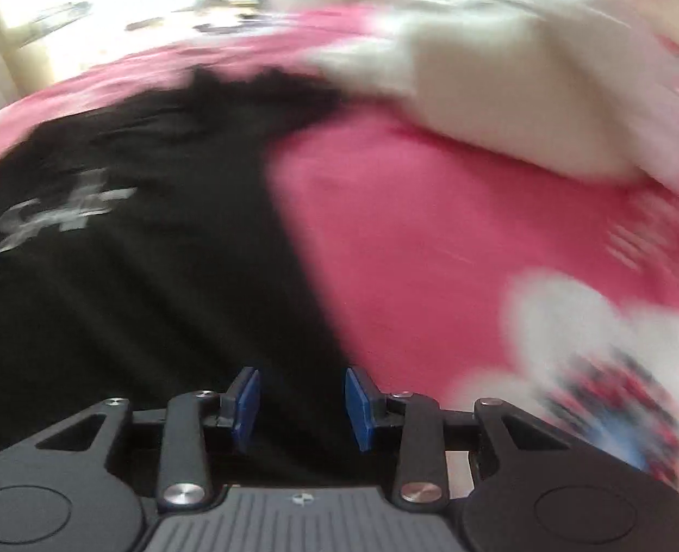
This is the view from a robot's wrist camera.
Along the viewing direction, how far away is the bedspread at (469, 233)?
About 32 cm from the camera.
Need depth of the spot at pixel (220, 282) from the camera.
29 cm or so.
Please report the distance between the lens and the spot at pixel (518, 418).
Estimated at 8 cm.
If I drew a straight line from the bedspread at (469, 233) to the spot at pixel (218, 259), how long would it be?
Around 20 cm, point to point.
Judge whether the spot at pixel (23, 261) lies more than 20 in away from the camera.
Nope
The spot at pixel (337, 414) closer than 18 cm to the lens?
Nope
